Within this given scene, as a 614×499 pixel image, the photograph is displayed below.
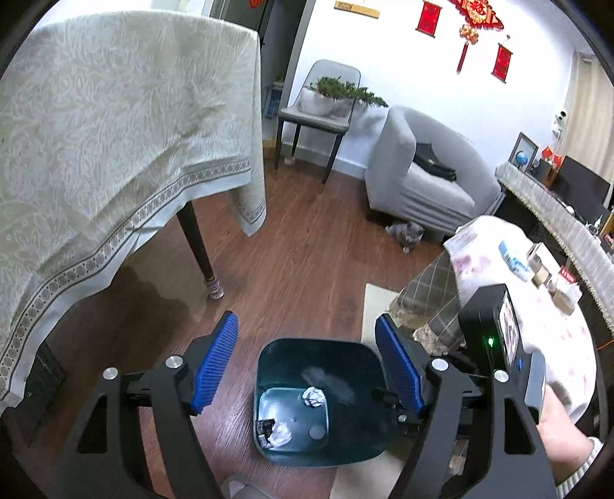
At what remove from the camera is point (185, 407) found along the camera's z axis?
0.198ft

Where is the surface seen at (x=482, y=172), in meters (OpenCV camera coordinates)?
(1.029, -0.475, 1.019)

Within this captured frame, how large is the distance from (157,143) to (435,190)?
119.8cm

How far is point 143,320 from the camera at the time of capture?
1.929 feet

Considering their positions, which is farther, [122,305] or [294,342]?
[122,305]

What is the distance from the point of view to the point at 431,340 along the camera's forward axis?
327 mm

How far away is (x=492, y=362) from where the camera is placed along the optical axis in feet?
0.355

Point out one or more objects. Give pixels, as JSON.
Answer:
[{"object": "draped table", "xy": [115, 134]}]

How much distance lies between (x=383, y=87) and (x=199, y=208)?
1.420 m

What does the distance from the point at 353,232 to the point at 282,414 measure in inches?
35.58

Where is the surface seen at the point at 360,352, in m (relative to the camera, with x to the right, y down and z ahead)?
(0.104, 0.186, 0.415)

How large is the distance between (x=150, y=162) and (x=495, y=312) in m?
0.353

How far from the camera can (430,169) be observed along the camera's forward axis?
44.43 inches

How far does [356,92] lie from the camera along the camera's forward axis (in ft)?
3.878

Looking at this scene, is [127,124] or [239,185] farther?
[239,185]

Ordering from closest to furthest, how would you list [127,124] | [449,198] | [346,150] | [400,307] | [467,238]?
[127,124]
[467,238]
[400,307]
[449,198]
[346,150]

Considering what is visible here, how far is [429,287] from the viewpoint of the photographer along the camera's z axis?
1.373 feet

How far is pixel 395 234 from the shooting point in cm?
121.8
